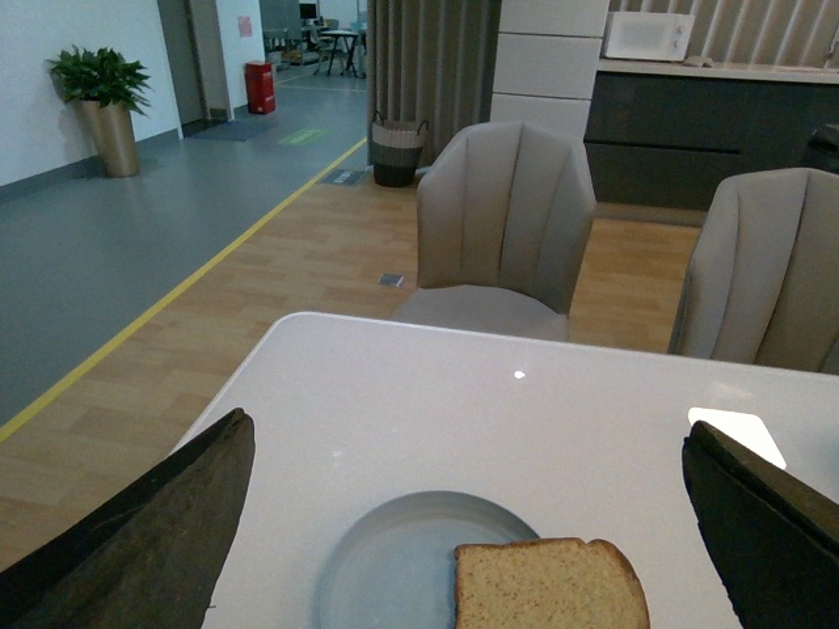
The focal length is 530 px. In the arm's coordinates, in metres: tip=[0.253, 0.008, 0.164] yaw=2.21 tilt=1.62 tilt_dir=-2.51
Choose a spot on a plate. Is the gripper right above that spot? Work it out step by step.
Plate: at (393, 562)
Spot straight below the gripper: below the picture
Error right in the picture ~ -0.019 m
Error up in the picture ~ 0.229 m
Picture right, in the arm's axes = (cos(yaw), sin(yaw)) = (cos(2.21), sin(2.21)) = (-0.597, 0.803)
Picture up, in the arm's axes = (-sin(yaw), cos(yaw)) = (-0.803, -0.597)
Move = error right * picture right + error up * picture up = -0.019 * (-0.597, 0.803) + 0.229 * (-0.803, -0.597) = (-0.173, -0.152) m
Target = tip + move = (0.253, 0.008) + (-0.173, -0.152) = (0.080, -0.144) m
Length of the move = sqrt((-0.173)**2 + (-0.152)**2) = 0.230 m
Lined up (within 0.02 m)? 0.230 >= 0.02, so no
